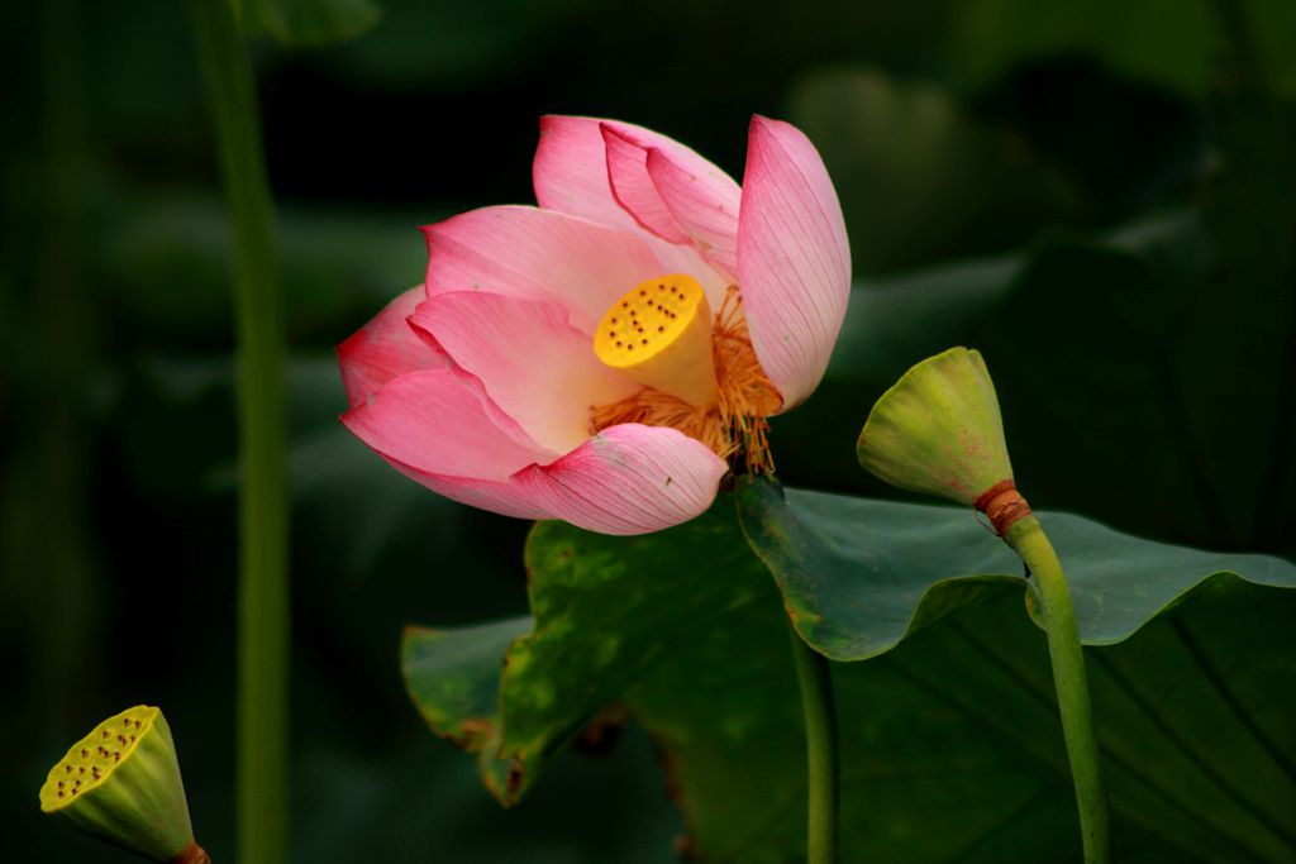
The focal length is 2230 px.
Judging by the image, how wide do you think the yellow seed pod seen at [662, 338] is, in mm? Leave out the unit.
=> 38
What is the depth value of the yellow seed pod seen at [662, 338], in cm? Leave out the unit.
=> 75.7
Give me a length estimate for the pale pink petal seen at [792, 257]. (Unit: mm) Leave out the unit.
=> 90
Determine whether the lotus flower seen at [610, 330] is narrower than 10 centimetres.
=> No.
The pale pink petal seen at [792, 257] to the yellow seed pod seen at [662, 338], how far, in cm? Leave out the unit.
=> 6.1
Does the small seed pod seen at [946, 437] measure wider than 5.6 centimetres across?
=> No.
